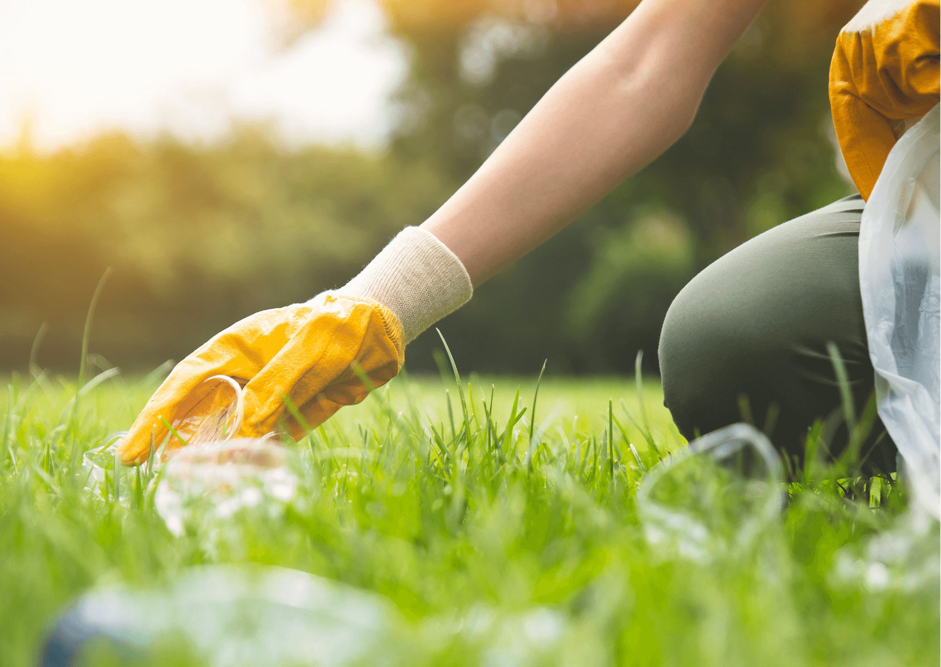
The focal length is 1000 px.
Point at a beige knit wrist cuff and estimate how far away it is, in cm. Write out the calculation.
Position in the image: (414, 281)
Edges: (338, 290), (472, 287)
Apparent span = √((472 - 338)² + (290 - 287)²) = 134 px
True span ≈ 8.2 cm
Distance from the camera = focal length · true span / apparent span = 1000 · 8.2 / 134 = 61.2 cm
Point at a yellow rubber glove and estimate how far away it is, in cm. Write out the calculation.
Position in the image: (309, 348)
Edges: (119, 449), (461, 269)
Apparent span = √((461 - 119)² + (449 - 269)²) = 386 px
True span ≈ 23.5 cm
Distance from the camera = focal length · true span / apparent span = 1000 · 23.5 / 386 = 60.9 cm
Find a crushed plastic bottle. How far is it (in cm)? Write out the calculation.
Position in the image: (713, 495)
Edges: (646, 538), (774, 453)
Apparent span = √((774 - 646)² + (538 - 453)²) = 154 px
True span ≈ 7.0 cm
Distance from the camera = focal length · true span / apparent span = 1000 · 7.0 / 154 = 45.5 cm
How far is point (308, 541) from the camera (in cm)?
43.8
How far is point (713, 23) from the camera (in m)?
0.612
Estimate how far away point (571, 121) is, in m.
0.609
